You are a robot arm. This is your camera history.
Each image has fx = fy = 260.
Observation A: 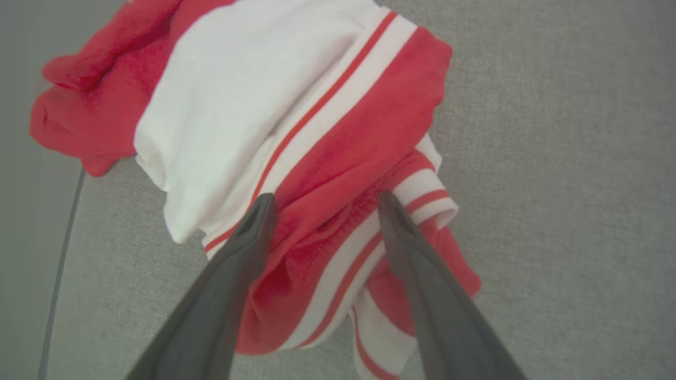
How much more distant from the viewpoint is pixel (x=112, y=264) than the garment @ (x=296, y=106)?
53 mm, approximately.
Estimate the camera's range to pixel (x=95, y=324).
Pixel (x=95, y=324) sits about 160 mm away.
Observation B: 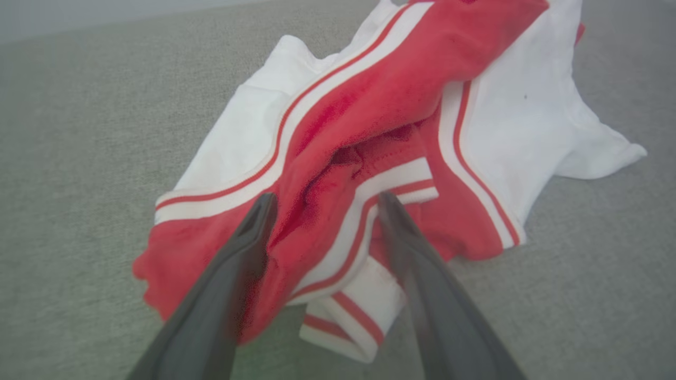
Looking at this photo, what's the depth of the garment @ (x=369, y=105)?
Close to 91 mm.
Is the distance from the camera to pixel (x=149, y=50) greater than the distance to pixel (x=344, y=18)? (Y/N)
N
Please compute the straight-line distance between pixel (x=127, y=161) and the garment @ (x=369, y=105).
Around 136 mm, point to point.
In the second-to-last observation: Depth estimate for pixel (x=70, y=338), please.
The depth is 165 mm.
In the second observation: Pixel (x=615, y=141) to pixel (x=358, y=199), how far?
About 177 mm.
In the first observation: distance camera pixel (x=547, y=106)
Roughly 152 mm from the viewpoint.
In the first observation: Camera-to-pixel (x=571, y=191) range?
It's about 143 mm away.
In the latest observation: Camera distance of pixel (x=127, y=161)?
It's roughly 138 mm from the lens.
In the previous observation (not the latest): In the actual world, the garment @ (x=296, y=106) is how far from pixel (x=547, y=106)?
It's about 152 mm.
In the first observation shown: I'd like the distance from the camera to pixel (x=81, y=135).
Close to 144 mm.
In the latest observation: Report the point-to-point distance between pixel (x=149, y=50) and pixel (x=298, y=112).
About 184 mm apart.
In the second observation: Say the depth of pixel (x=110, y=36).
Estimated at 220 mm.
